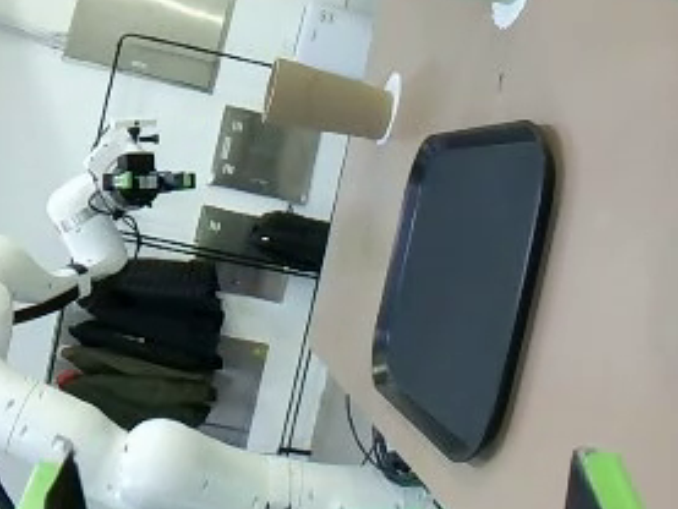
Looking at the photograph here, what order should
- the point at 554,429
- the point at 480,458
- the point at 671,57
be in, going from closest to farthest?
the point at 671,57
the point at 554,429
the point at 480,458

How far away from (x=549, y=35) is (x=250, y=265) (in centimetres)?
378.3

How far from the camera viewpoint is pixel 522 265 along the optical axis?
64.2 centimetres

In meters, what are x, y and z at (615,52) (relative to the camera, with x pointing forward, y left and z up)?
(0.565, -0.186, 0.134)

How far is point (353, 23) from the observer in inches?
178.36

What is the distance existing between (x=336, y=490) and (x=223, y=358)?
138.85 inches

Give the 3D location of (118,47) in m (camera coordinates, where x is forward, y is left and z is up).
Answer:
(4.344, 1.122, 1.054)

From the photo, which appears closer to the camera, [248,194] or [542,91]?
[542,91]

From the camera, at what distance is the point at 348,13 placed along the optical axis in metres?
4.526

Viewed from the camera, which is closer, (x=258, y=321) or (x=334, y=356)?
(x=334, y=356)

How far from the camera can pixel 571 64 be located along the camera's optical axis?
62.8 centimetres

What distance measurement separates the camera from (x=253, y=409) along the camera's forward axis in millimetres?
4673

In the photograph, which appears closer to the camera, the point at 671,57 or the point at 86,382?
the point at 671,57

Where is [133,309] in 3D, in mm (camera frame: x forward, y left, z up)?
(4155, 981, -267)

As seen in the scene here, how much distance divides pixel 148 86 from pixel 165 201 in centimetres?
59.7

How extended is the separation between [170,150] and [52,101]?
2.165 ft

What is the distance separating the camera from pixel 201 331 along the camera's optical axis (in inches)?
169.17

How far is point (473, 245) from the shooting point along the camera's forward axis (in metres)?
0.742

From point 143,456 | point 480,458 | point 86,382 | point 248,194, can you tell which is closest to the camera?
point 480,458

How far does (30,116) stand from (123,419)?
5.278 feet

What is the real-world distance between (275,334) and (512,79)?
156.98 inches

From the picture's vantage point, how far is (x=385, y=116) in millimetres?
1124

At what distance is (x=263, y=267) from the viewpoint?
4.452m
